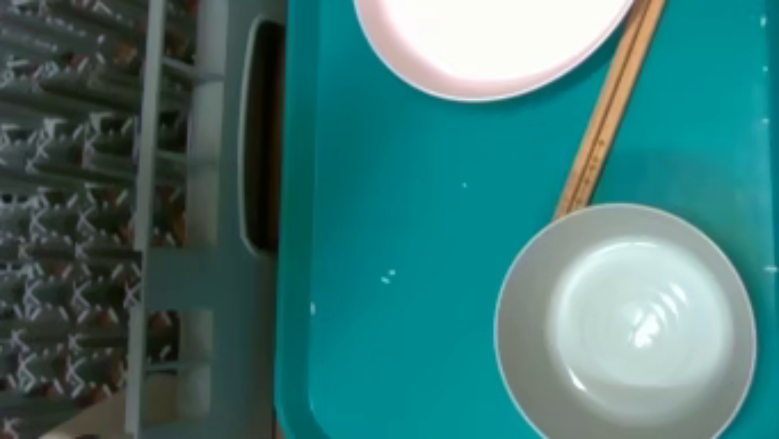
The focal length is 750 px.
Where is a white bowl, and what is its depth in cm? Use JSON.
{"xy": [627, 325], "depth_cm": 37.7}
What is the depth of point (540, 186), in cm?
40.9
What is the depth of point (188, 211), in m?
0.434
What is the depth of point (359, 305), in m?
0.450
